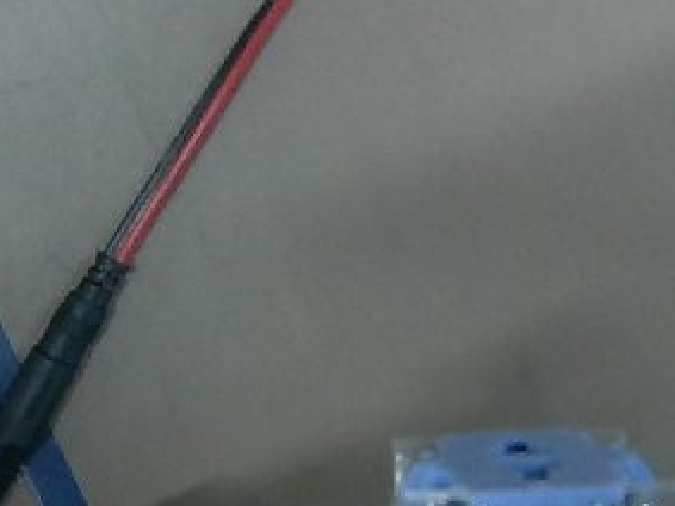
Looking through the camera, pixel (63, 361) is about 241 mm away.
The distance from pixel (327, 301) to pixel (287, 201) is 25 mm.
The distance between the camera and pixel (287, 201) comes out to 251 mm.
The segment joining pixel (63, 361) and pixel (342, 409) has a length of 63 mm.
The range from the camera to pixel (244, 452) is 257 mm.
Measured in 3D, the distance from pixel (98, 72) to pixel (244, 452) is 90 mm.
The z-distance from the camera to pixel (327, 301) is 256 mm.
